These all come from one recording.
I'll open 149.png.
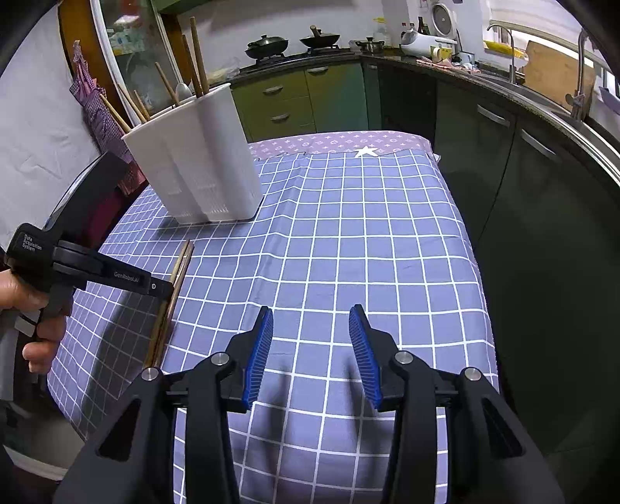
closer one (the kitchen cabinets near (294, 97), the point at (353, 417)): point at (353, 417)
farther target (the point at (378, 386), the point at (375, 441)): point at (375, 441)
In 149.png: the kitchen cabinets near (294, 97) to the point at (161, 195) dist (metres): 1.494
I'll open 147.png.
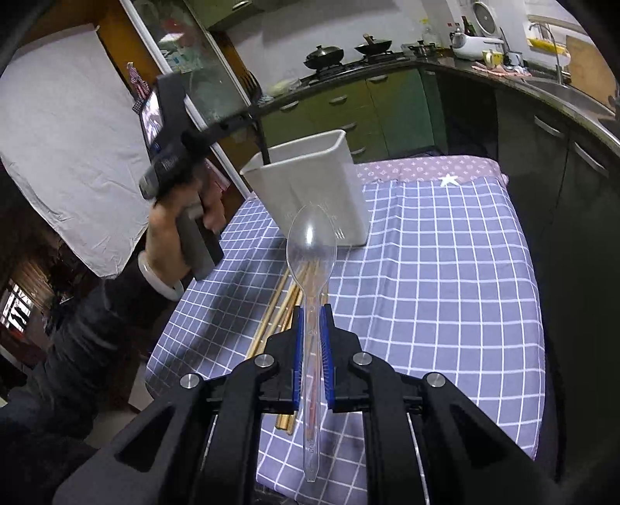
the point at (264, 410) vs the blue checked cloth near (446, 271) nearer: point at (264, 410)
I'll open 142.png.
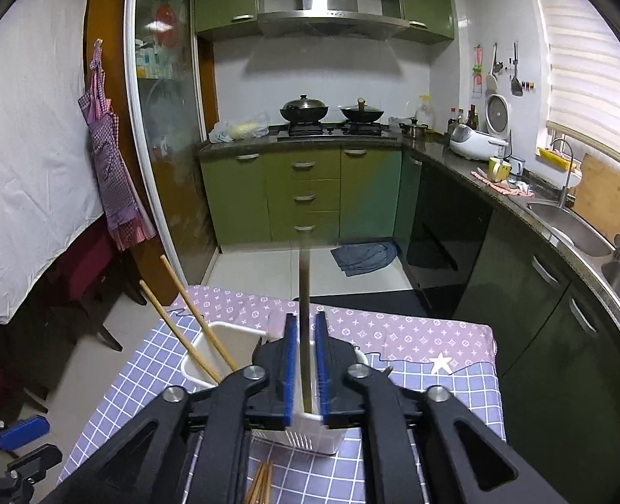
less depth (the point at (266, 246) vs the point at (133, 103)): point at (133, 103)
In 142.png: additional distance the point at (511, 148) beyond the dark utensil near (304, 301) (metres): 0.907
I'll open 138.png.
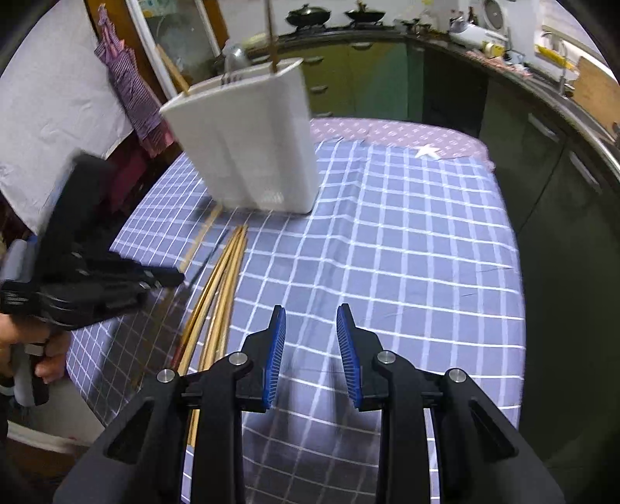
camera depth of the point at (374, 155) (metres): 0.306
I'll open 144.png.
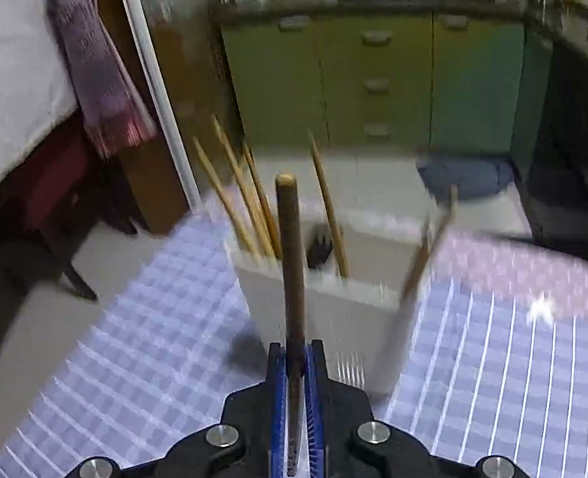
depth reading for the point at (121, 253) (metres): 1.665
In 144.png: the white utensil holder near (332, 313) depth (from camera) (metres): 0.279
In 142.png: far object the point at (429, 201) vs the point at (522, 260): point at (429, 201)
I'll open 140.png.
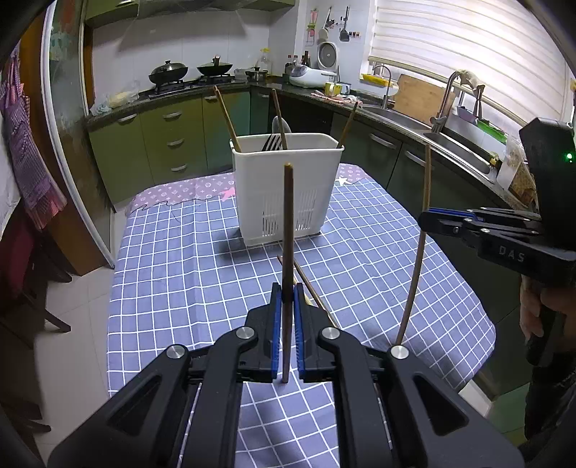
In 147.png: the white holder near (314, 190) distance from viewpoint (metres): 0.287
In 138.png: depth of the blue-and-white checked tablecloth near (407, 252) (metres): 0.215
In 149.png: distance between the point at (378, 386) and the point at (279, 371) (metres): 0.118
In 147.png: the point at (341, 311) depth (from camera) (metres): 0.290
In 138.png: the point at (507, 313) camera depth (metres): 0.158
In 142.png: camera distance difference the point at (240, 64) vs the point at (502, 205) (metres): 0.882
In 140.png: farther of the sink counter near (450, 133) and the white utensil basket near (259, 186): sink counter
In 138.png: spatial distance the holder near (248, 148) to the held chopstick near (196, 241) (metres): 0.143
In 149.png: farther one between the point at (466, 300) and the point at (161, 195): point at (161, 195)
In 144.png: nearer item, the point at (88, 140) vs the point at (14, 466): point at (14, 466)
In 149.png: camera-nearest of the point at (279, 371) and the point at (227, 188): point at (279, 371)
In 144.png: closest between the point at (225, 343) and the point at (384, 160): point at (225, 343)
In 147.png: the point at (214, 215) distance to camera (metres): 0.232
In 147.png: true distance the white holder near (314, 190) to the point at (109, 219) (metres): 1.018
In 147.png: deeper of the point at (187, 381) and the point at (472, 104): point at (472, 104)
